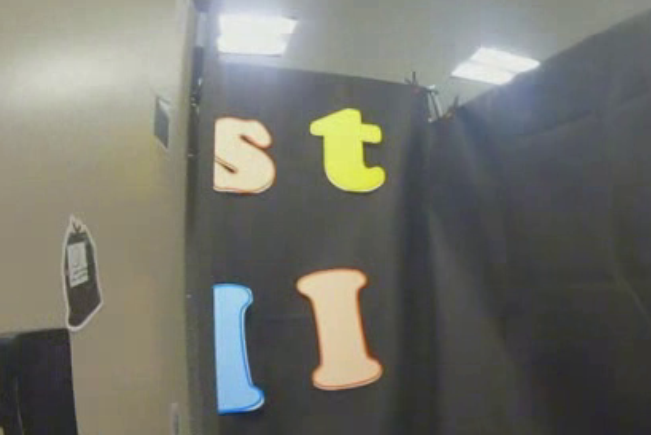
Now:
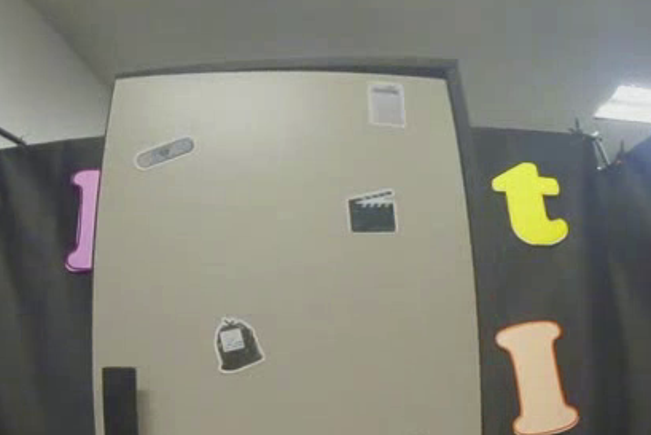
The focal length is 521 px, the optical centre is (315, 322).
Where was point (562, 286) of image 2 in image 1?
[372, 235]
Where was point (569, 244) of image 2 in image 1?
[384, 194]
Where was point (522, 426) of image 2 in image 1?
[322, 377]
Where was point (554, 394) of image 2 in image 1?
[357, 346]
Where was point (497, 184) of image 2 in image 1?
[316, 127]
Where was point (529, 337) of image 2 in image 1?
[332, 285]
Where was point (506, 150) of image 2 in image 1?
[333, 95]
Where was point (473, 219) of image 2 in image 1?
[190, 161]
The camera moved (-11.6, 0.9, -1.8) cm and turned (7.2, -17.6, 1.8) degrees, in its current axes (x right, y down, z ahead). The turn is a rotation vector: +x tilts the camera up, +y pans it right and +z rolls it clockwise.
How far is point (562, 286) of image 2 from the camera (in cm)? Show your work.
Match in image 1: (372, 235)
Lens distortion: too large to triangulate
Depth by eye ~ 127.0 cm
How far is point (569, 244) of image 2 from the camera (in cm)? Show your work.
Match in image 1: (384, 194)
Lens distortion: too large to triangulate
Depth by eye ~ 130.7 cm
